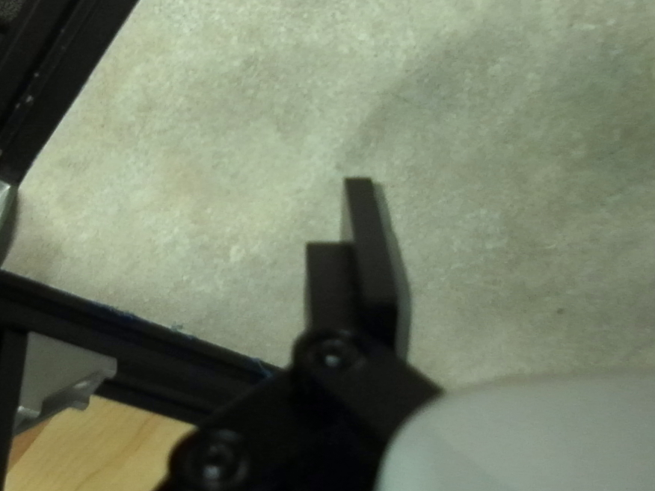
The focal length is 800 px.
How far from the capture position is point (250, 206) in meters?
0.236

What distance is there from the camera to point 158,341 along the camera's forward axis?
0.838 feet

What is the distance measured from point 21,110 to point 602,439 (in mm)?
171

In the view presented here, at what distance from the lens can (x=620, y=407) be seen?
3.18 inches

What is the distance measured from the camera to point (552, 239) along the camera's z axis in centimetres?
27.2

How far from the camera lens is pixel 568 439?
0.254 ft

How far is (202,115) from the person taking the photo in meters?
0.212

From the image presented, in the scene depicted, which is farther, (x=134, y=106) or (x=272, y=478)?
(x=134, y=106)

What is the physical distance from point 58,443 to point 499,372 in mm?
167

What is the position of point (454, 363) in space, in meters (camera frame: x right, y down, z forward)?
(0.047, 0.044, 0.305)

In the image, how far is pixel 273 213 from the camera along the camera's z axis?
9.43 inches

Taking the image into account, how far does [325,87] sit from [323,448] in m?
0.130

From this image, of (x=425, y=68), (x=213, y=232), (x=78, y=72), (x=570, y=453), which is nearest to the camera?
(x=570, y=453)

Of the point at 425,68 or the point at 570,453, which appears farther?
the point at 425,68

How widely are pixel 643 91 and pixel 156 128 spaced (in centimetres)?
14.2

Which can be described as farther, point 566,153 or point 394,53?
point 566,153

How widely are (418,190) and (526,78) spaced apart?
4.6cm

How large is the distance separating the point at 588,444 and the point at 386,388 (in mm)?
30

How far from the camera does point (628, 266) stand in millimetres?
289

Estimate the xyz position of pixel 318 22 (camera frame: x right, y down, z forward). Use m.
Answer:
(-0.002, -0.057, 0.201)

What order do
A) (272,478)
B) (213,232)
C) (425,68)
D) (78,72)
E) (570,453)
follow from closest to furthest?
1. (570,453)
2. (272,478)
3. (78,72)
4. (425,68)
5. (213,232)

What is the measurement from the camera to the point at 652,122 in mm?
247

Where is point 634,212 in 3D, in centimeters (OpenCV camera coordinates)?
(10.1, -1.1, 27.2)
